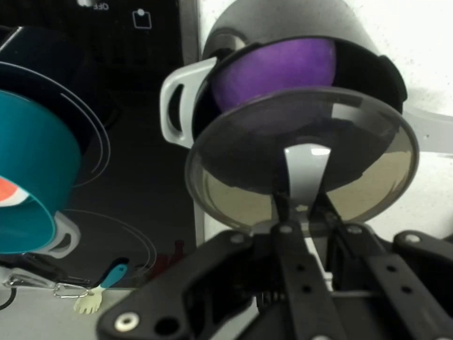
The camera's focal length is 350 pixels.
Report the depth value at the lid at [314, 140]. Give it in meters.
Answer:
0.14 meters.
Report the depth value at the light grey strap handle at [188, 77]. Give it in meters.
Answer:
0.17 meters.
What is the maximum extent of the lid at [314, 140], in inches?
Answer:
Maybe 4 inches.
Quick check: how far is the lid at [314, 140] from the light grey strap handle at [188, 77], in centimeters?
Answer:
Around 7 centimeters, point to point.
